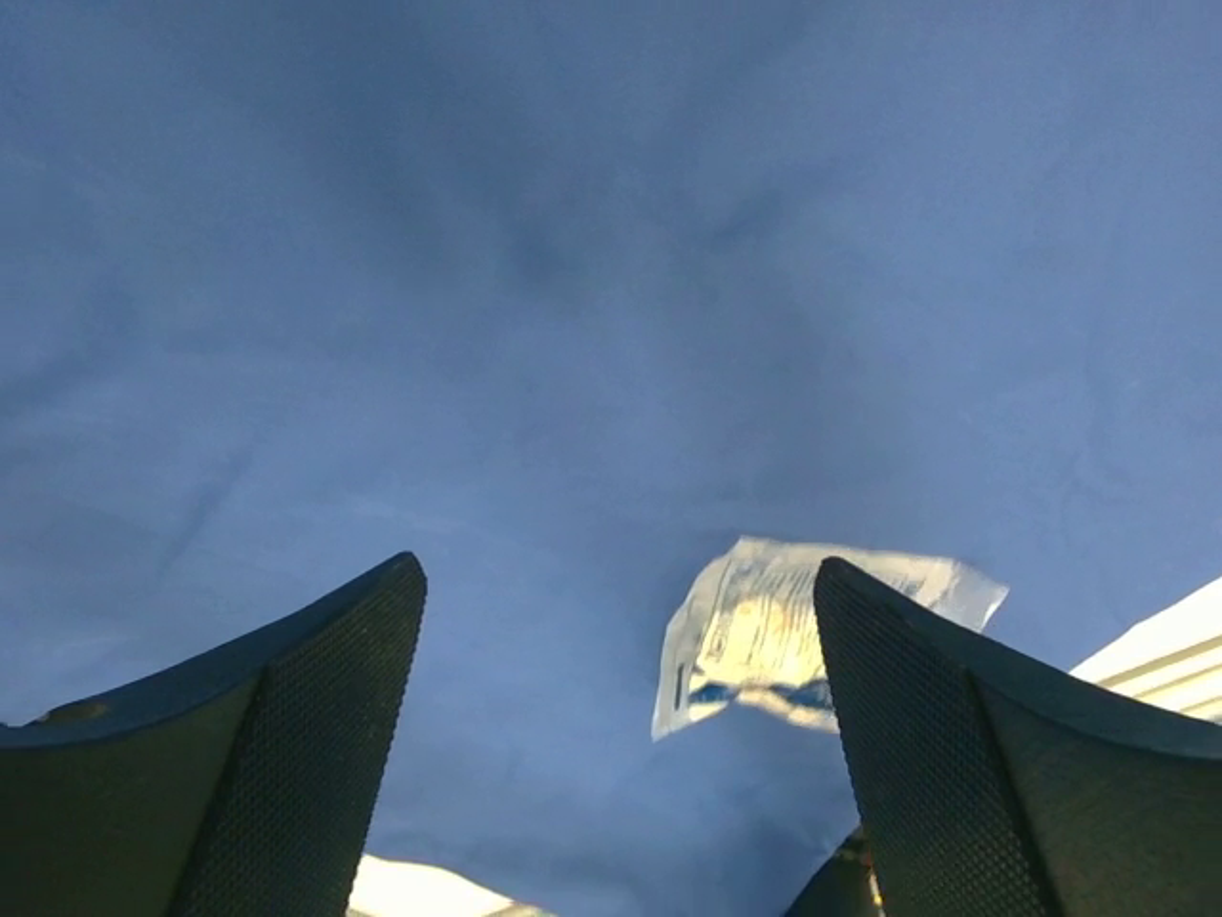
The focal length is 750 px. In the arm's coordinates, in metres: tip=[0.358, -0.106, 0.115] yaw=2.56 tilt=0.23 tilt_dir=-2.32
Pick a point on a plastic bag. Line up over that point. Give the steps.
Plastic bag: pixel (739, 644)
Spot straight below the gripper: (608, 344)
Gap right in the picture ≈ 0.053 m
Gap up in the picture ≈ -0.133 m
Picture right, in the arm's axes = (cos(yaw), sin(yaw)) = (cos(2.56), sin(2.56)) = (-0.836, 0.549)
Picture up, in the arm's axes = (-sin(yaw), cos(yaw)) = (-0.549, -0.836)
Move = gap right * picture right + gap up * picture up = 0.053 * (-0.836, 0.549) + (-0.133) * (-0.549, -0.836) = (0.029, 0.140) m
New position = tip + move = (0.358, -0.106) + (0.029, 0.140) = (0.387, 0.034) m
Length of the move = sqrt(0.029^2 + 0.140^2) = 0.143 m
Lined up before the move (within 0.02 m)? 0.143 >= 0.02, so no
